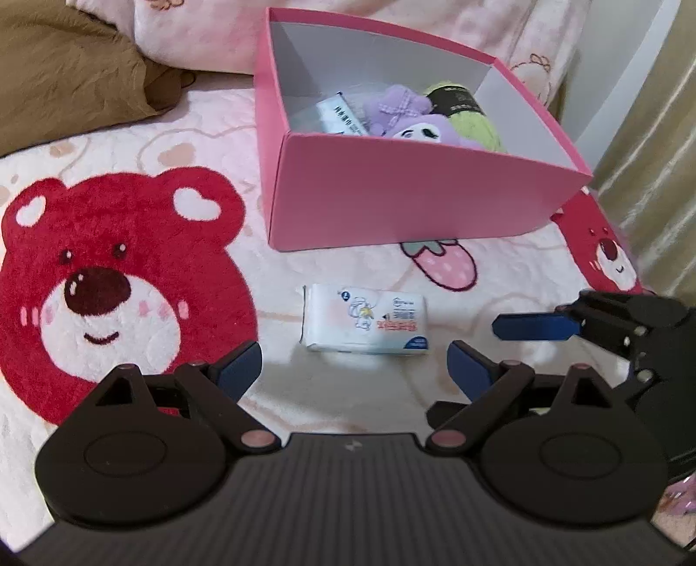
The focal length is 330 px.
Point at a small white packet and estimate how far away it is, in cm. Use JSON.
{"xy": [344, 319], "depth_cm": 20.2}
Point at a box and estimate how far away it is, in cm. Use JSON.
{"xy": [329, 189], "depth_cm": 18.1}
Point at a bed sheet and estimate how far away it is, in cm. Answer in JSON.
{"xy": [303, 390], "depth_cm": 18.9}
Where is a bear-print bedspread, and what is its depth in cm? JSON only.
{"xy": [134, 250], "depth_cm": 19.6}
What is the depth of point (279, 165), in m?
0.155
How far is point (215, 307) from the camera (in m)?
0.198
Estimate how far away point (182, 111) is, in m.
0.271
